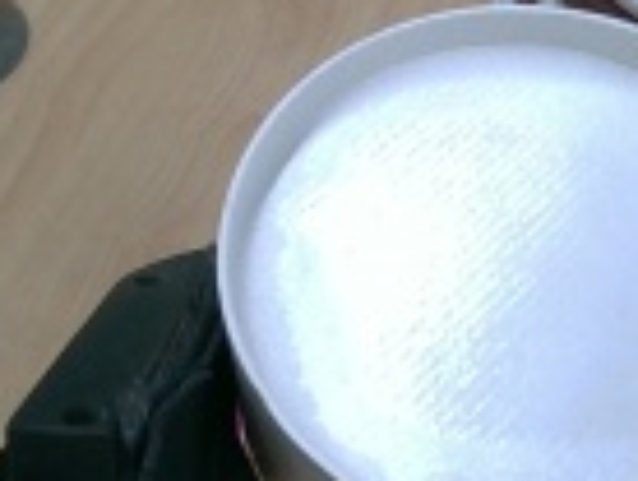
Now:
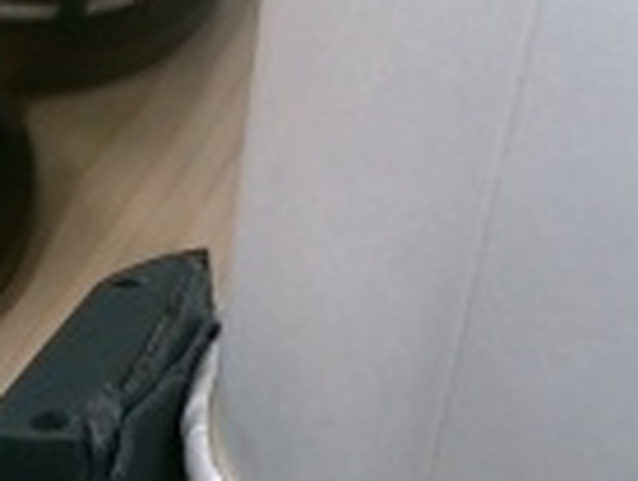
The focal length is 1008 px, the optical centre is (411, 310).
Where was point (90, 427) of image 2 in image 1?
on the gripper
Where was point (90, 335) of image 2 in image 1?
on the gripper
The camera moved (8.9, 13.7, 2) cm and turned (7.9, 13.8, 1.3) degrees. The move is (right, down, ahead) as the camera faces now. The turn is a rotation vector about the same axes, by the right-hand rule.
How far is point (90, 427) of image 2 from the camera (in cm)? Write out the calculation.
Same point in image 1: it moves with the camera, so can't triangulate
Estimated depth ≈ 7.4 cm
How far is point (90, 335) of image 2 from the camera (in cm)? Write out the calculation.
Same point in image 1: it moves with the camera, so can't triangulate
Estimated depth ≈ 8.6 cm
